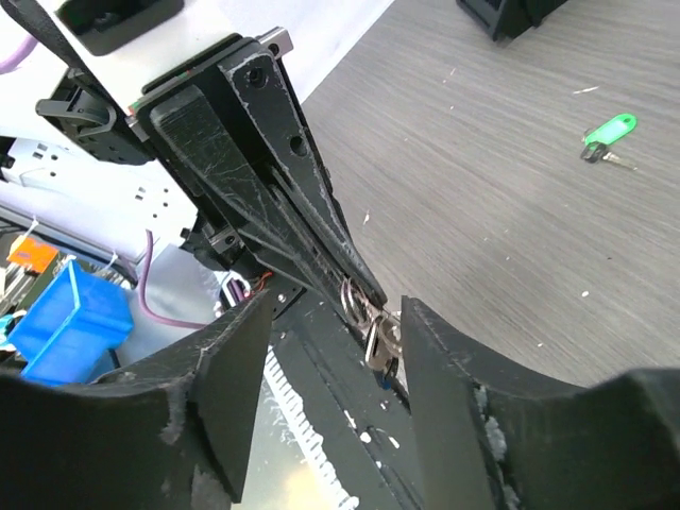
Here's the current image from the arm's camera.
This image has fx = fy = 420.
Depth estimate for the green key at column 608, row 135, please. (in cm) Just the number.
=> 42.2
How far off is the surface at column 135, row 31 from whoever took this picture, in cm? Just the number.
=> 15.9
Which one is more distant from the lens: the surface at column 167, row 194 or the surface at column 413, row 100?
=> surface at column 413, row 100
